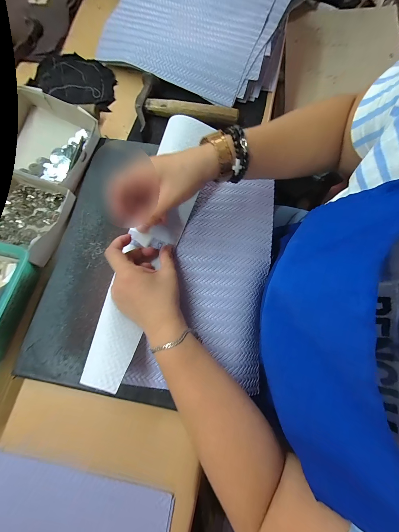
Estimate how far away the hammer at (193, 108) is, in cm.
40.5
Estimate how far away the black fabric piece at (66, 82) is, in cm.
44.1
